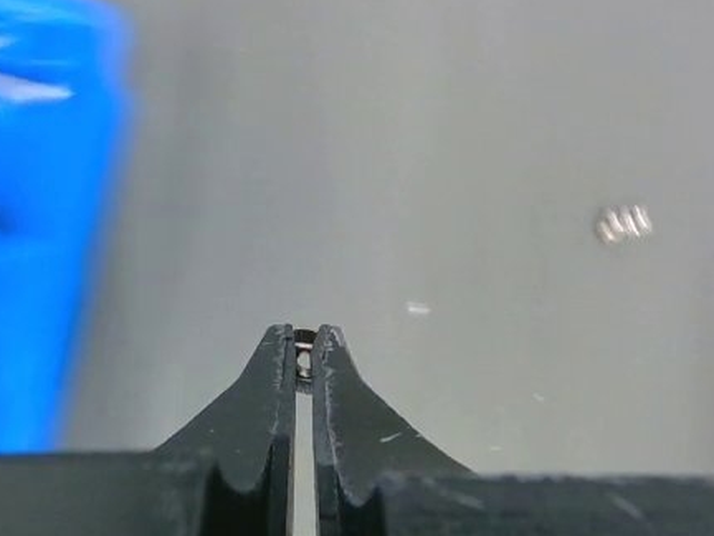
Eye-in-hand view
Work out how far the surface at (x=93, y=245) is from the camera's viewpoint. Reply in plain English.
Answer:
Roughly 29.3 centimeters.
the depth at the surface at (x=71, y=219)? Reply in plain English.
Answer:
I'd say 28.5 centimeters.
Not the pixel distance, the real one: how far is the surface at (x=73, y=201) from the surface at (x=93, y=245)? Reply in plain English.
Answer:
Close to 2.3 centimeters.
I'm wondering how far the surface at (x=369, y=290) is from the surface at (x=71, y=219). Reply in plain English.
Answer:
Looks like 14.5 centimeters.
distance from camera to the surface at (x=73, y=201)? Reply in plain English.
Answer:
Approximately 28.6 centimeters.
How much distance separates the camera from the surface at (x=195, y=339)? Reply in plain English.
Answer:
The camera is 30.1 centimeters from the surface at (x=195, y=339).
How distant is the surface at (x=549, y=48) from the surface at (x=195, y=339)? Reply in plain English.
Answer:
My estimate is 23.7 centimeters.
